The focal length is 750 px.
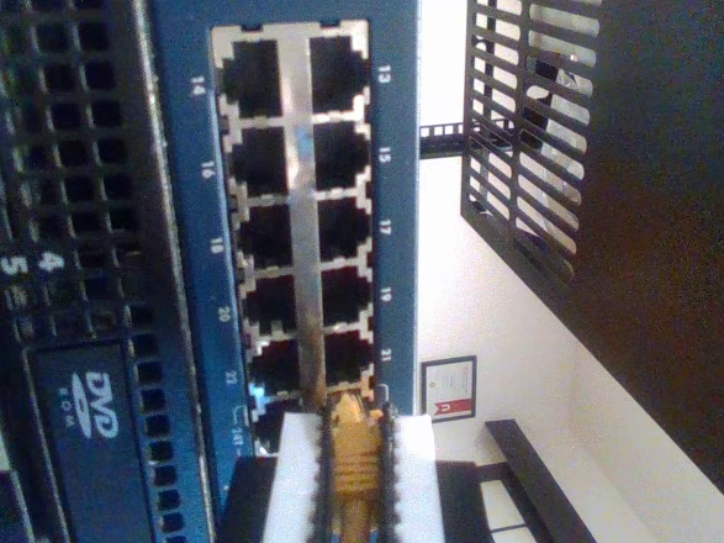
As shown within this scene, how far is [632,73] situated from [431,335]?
3.301 m

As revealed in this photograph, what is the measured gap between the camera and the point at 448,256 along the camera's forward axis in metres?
3.320

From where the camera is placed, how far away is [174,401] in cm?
13.5

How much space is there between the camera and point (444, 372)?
12.839ft

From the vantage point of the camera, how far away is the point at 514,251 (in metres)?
0.504

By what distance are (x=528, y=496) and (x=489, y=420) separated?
1.516 ft

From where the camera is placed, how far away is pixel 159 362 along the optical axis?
13.1cm

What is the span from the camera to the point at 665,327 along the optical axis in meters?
0.335

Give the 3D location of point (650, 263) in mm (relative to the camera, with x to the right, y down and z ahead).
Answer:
(130, -4, 341)

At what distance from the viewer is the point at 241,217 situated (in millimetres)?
133

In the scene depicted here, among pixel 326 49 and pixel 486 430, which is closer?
pixel 326 49

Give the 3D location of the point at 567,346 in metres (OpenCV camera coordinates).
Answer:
(1.045, 0.379, 3.822)

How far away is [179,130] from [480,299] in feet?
11.480

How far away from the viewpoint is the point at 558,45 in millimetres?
410

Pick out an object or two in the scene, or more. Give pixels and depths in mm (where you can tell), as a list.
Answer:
- blue switch (397, 161): 136 mm
- black perforated panel (523, 124): 463 mm
- cable (354, 459)

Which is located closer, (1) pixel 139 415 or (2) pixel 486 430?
(1) pixel 139 415

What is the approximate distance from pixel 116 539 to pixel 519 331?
12.098 feet

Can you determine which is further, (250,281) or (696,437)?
(696,437)
